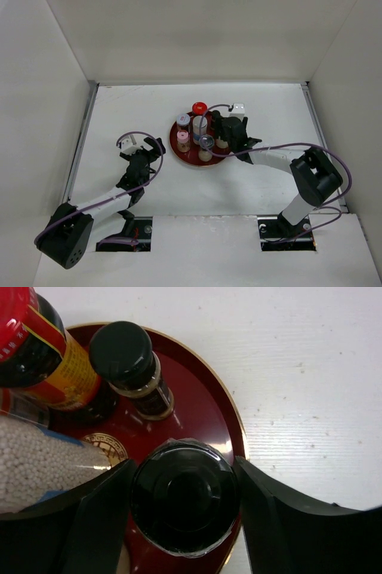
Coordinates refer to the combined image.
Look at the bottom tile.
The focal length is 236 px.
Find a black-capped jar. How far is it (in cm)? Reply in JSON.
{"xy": [185, 493], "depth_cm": 11.2}
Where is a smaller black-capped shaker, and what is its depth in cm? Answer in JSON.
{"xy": [128, 361], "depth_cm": 14.3}
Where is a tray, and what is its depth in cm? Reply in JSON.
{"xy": [233, 412], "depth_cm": 21.8}
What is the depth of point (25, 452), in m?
0.13
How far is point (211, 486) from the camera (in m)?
0.11
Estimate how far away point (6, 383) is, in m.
0.14
